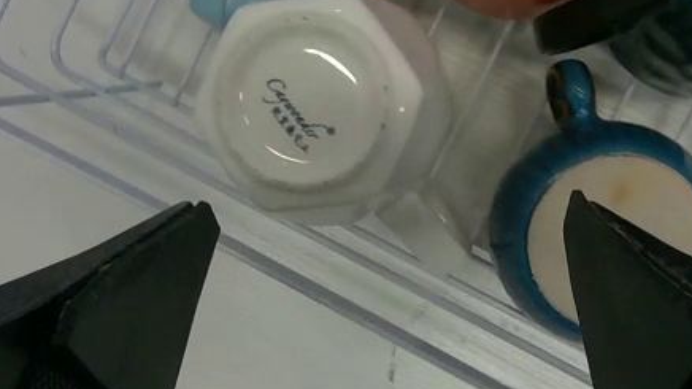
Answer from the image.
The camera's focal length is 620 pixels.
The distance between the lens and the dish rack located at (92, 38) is 30.6 cm.
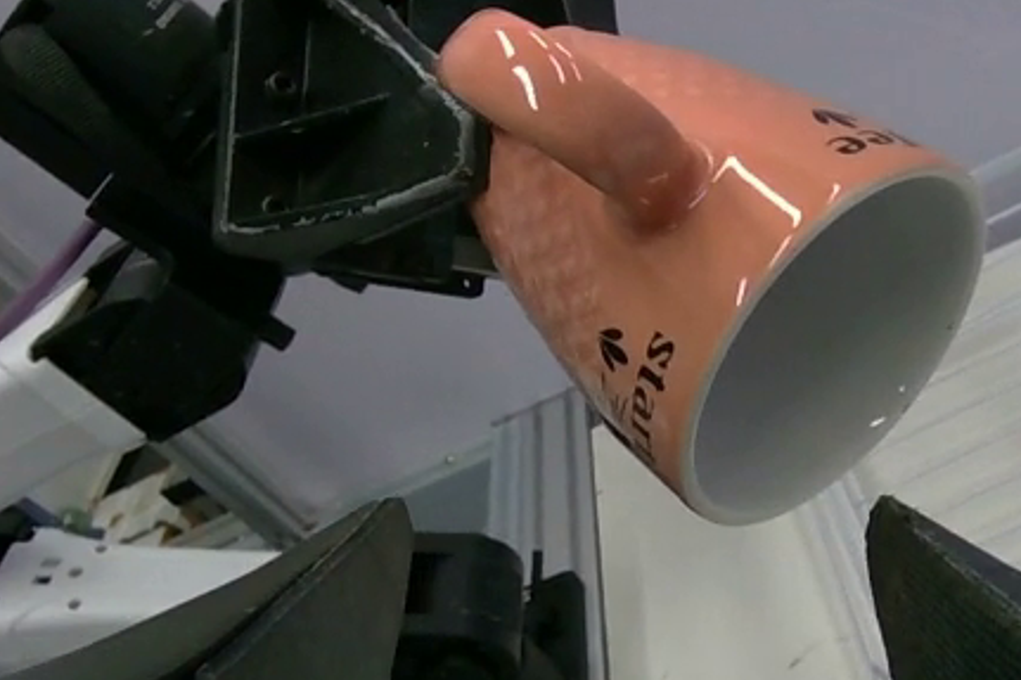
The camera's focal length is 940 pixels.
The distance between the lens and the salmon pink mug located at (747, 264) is 12.4 cm.
